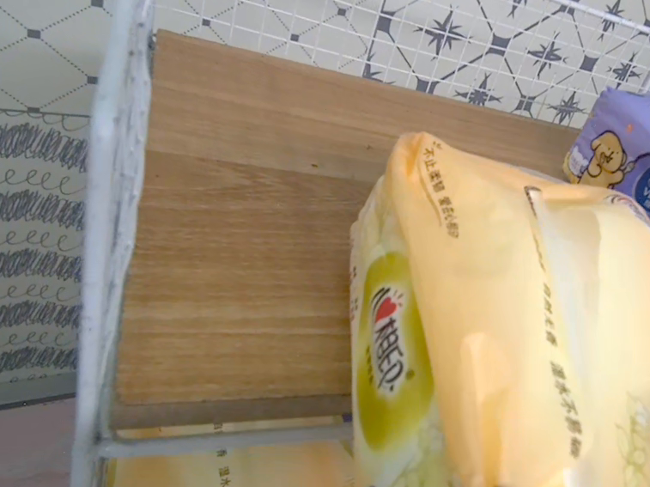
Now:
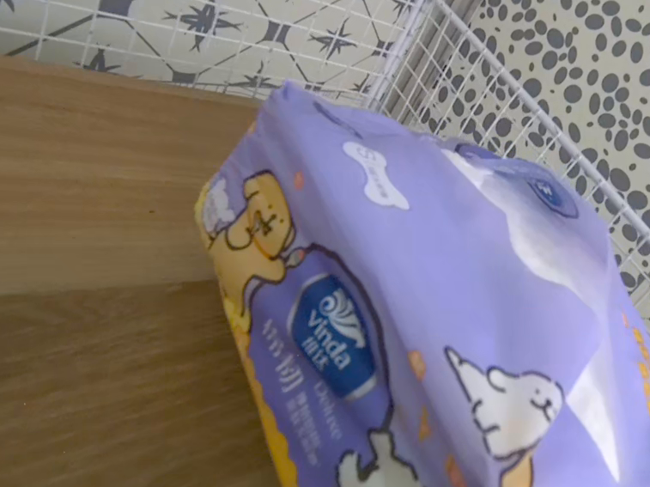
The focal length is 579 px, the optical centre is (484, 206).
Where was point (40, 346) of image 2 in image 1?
hidden
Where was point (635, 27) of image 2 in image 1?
out of view
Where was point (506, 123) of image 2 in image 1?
out of view
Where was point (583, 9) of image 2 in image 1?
out of view
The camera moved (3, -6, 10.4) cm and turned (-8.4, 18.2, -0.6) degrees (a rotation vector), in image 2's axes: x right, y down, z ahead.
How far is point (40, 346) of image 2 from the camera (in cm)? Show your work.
Match in image 1: hidden, so can't triangulate
Depth by eye ≈ 12.9 cm
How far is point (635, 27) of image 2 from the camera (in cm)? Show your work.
Match in image 1: out of view, so can't triangulate
Depth by eye ≈ 54.2 cm
